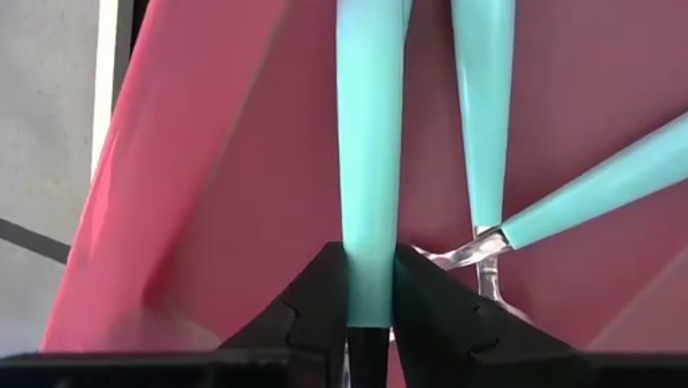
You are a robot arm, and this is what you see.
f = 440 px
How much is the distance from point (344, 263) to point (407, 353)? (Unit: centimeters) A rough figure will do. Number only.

2

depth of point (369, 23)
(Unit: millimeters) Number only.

92

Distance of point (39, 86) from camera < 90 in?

yes

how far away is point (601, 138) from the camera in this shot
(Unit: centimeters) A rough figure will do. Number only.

15

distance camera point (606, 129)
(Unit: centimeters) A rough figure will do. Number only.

15

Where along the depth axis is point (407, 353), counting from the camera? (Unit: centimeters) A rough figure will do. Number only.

9

